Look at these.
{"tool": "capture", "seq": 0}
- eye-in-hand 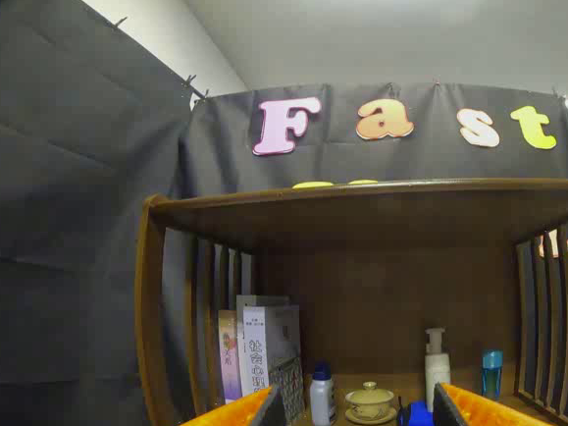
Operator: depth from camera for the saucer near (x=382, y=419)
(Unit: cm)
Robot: roughly 40.0 centimetres
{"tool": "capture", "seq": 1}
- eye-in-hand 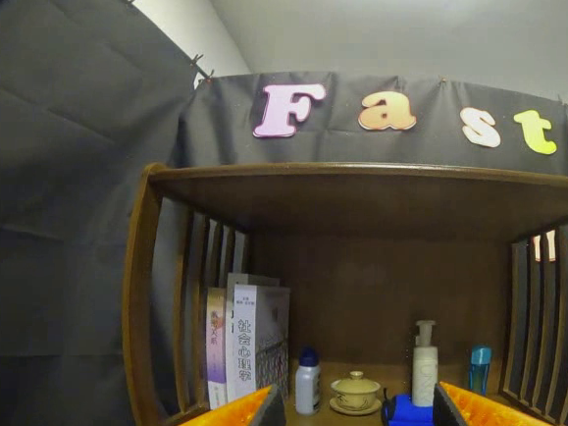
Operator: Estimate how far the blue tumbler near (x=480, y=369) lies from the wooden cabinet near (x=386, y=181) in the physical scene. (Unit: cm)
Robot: roughly 40.0 centimetres
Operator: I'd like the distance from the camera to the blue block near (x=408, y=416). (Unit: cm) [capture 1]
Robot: roughly 36.1 centimetres
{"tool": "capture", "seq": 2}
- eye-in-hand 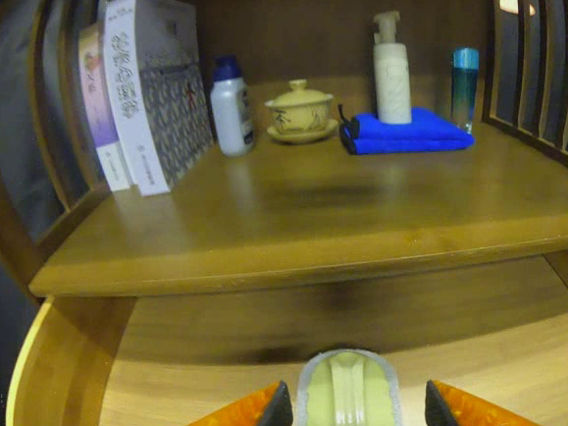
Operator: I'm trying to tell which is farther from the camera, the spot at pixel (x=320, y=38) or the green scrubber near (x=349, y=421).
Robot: the spot at pixel (x=320, y=38)
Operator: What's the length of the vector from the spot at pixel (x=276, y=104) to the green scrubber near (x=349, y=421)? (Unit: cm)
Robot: roughly 35.2 centimetres
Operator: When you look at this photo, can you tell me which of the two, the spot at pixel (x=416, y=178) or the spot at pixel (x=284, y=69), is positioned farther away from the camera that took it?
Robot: the spot at pixel (x=284, y=69)
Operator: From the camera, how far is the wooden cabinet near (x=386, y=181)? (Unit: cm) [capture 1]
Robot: roughly 29.5 centimetres
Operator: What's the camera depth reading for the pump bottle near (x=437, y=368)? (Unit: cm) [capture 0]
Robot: roughly 42.4 centimetres
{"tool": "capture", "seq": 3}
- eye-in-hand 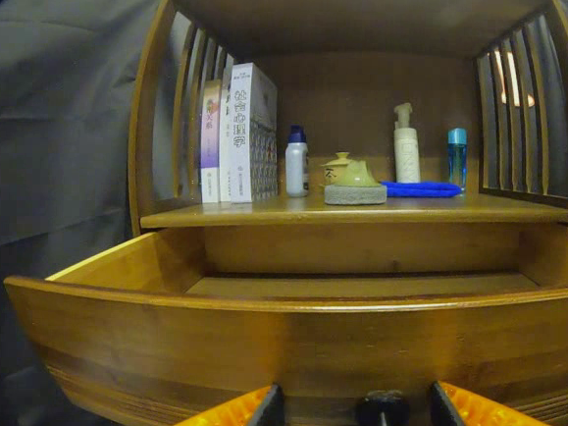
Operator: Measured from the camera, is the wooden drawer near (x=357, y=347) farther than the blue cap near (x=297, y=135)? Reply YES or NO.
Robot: NO
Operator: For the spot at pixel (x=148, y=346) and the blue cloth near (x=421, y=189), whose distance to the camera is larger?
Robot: the blue cloth near (x=421, y=189)
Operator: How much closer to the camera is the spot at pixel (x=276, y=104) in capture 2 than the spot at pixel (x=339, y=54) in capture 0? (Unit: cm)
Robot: 219.8 centimetres
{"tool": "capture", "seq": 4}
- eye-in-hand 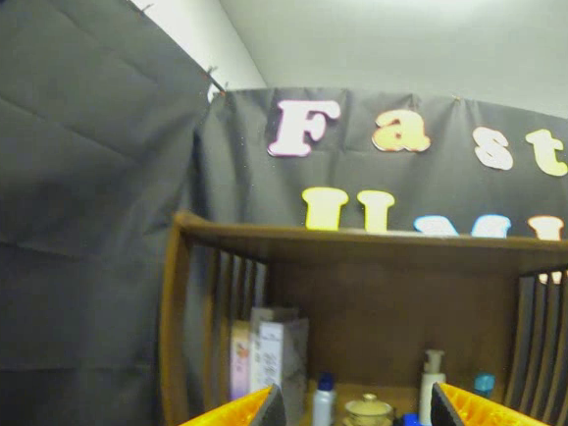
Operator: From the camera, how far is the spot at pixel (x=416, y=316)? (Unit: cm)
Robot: roughly 57.5 centimetres
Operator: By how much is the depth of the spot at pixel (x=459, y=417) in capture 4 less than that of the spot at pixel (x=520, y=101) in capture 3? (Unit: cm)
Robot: 30.7 centimetres
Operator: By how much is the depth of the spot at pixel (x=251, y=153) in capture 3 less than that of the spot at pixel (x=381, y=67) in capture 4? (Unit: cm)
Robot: 207.8 centimetres
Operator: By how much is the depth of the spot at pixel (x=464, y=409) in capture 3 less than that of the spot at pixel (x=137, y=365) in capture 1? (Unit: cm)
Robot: 20.1 centimetres
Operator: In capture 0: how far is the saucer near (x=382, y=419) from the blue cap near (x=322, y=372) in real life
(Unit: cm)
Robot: roughly 14.1 centimetres
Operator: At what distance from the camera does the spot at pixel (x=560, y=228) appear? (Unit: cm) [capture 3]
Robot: roughly 28.0 centimetres
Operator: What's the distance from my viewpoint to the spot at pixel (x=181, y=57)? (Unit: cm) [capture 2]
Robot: roughly 32.8 centimetres
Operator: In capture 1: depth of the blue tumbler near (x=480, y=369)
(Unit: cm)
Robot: roughly 38.8 centimetres
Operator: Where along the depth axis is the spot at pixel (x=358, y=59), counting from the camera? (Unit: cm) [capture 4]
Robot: roughly 255.2 centimetres
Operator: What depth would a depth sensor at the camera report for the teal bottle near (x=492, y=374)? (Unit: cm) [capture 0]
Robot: roughly 37.5 centimetres
